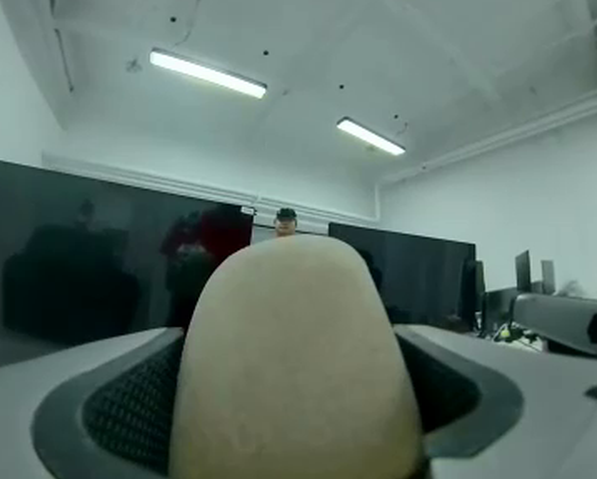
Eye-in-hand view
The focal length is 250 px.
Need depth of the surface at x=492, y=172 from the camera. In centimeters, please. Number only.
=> 295.5
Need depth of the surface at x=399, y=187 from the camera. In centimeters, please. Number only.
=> 416.3
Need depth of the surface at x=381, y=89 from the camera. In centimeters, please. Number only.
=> 278.6
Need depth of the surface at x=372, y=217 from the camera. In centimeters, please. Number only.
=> 443.7
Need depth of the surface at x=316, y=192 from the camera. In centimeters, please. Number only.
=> 399.3
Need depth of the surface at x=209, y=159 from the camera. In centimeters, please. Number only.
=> 328.7
